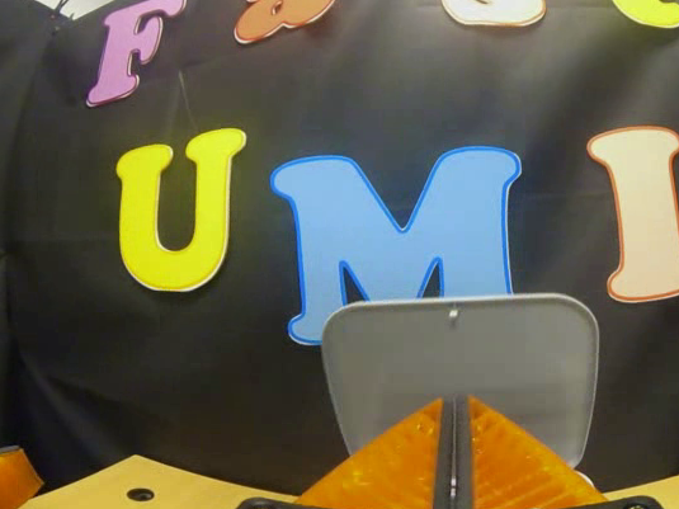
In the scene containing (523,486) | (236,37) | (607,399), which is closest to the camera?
(523,486)

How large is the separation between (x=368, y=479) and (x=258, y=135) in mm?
617

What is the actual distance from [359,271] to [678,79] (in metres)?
0.63

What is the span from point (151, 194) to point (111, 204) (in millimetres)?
106

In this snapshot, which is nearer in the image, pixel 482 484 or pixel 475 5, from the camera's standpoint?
pixel 482 484

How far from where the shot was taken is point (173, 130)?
0.68m

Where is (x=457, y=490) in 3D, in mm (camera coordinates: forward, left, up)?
(85, -25, -69)

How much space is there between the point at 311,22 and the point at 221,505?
953 mm

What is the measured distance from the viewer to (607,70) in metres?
0.47

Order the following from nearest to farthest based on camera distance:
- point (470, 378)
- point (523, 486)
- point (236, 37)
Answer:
1. point (523, 486)
2. point (470, 378)
3. point (236, 37)

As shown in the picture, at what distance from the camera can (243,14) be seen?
2.169 feet

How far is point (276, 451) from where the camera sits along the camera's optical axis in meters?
0.64

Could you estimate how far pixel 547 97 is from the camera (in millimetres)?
496

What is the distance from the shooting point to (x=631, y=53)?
45.1cm

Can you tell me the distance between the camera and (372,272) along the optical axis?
1.848 ft

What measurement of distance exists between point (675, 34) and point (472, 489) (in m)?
0.80

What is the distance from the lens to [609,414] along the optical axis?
47.2 cm

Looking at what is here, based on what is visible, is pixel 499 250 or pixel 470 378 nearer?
pixel 470 378

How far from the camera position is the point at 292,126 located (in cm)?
60.9

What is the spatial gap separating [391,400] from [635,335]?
433 millimetres

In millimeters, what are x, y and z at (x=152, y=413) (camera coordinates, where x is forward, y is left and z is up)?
(697, 398, -352)

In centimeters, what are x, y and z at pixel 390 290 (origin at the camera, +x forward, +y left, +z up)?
(55.6, -6.9, -5.6)
